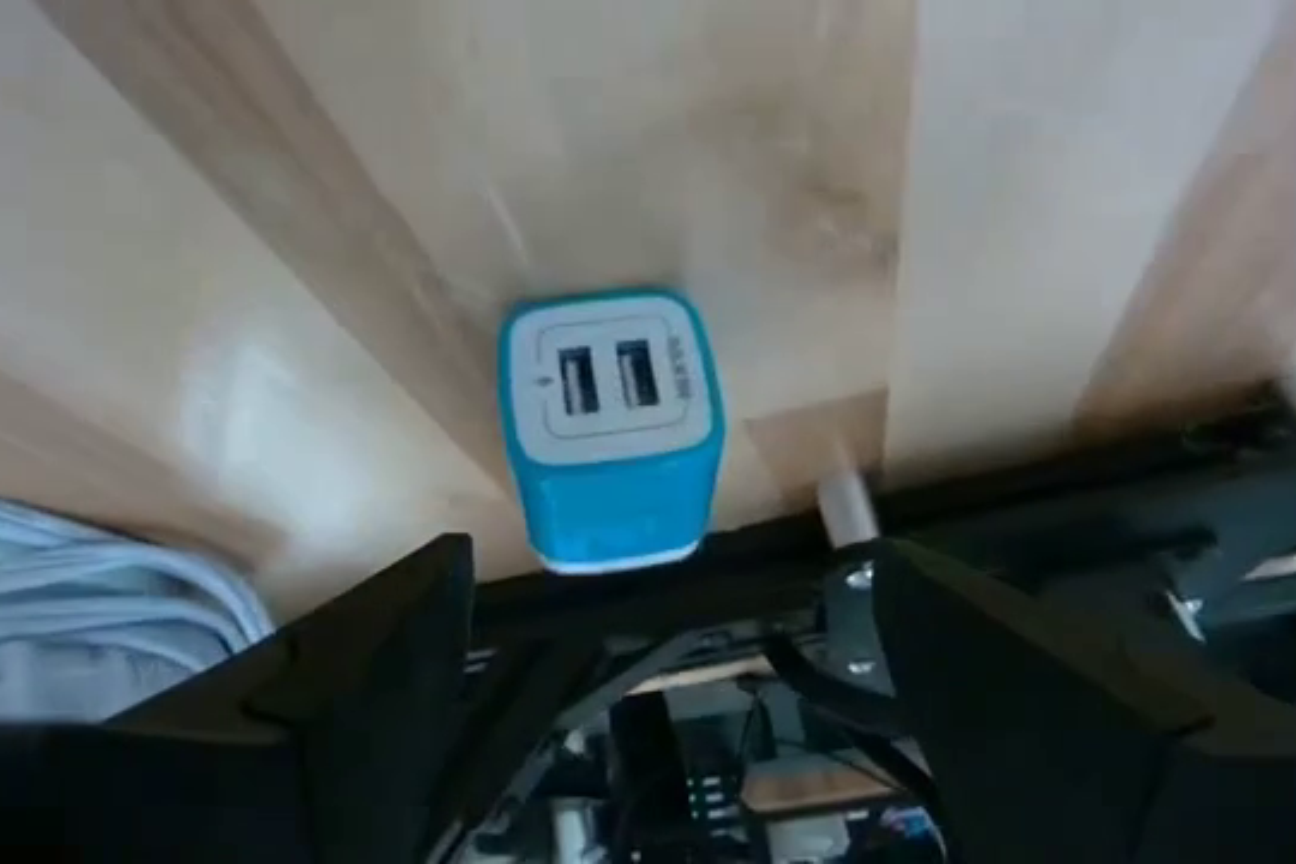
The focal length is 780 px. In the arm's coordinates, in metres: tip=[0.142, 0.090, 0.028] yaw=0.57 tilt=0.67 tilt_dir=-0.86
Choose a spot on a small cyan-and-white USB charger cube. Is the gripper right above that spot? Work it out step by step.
Small cyan-and-white USB charger cube: pixel (610, 387)
Going straight down, the gripper lands at: (661, 461)
Error right in the picture ~ -0.006 m
Error up in the picture ~ 0.004 m
Picture right, in the arm's axes = (cos(yaw), sin(yaw)) = (cos(0.57), sin(0.57)) = (0.842, 0.540)
Picture up, in the arm's axes = (-sin(yaw), cos(yaw)) = (-0.540, 0.842)
Move = error right * picture right + error up * picture up = -0.006 * (0.842, 0.540) + 0.004 * (-0.540, 0.842) = (-0.007, 0.000) m
New position = tip + move = (0.142, 0.090) + (-0.007, 0.000) = (0.135, 0.090) m
Length of the move = sqrt((-0.007)**2 + 0.000**2) = 0.007 m
Lined up (within 0.02 m)? 0.007 < 0.02, so yes
